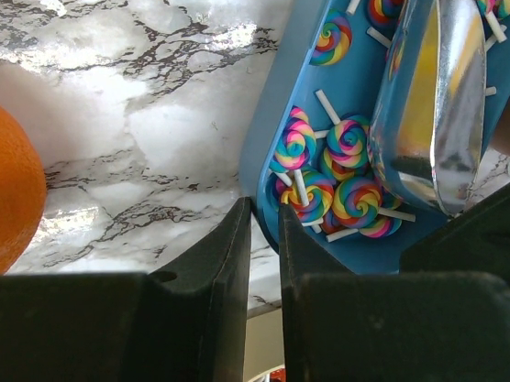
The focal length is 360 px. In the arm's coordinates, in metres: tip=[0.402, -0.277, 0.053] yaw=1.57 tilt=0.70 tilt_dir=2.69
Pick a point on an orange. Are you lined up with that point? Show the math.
Orange: pixel (16, 175)
Where the gripper would land if it went straight down: (269, 211)
Offset right in the picture: about -0.082 m
Offset up in the picture: about 0.027 m
Picture right, in the arm's axes = (cos(yaw), sin(yaw)) = (cos(1.57), sin(1.57)) = (0.001, 1.000)
Picture up, in the arm's axes = (-sin(yaw), cos(yaw)) = (-1.000, 0.001)
Move = offset right * picture right + offset up * picture up = -0.082 * (0.001, 1.000) + 0.027 * (-1.000, 0.001) = (-0.027, -0.082) m
Target = tip + move = (0.402, -0.277) + (-0.027, -0.082) = (0.375, -0.359) m
Distance to move = sqrt((-0.027)^2 + (-0.082)^2) = 0.086 m
Lined up (within 0.02 m)? 0.086 >= 0.02, so no
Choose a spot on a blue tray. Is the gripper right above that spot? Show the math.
Blue tray: pixel (350, 81)
Where the gripper would land if it went straight down: (269, 211)
Offset right in the picture: about 0.047 m
Offset up in the picture: about 0.051 m
Picture right, in the arm's axes = (cos(yaw), sin(yaw)) = (cos(1.57), sin(1.57)) = (0.001, 1.000)
Picture up, in the arm's axes = (-sin(yaw), cos(yaw)) = (-1.000, 0.001)
Move = offset right * picture right + offset up * picture up = 0.047 * (0.001, 1.000) + 0.051 * (-1.000, 0.001) = (-0.051, 0.047) m
Target = tip + move = (0.402, -0.277) + (-0.051, 0.047) = (0.351, -0.230) m
Distance to move = sqrt((-0.051)^2 + 0.047^2) = 0.069 m
Lined up (within 0.02 m)? 0.069 >= 0.02, so no
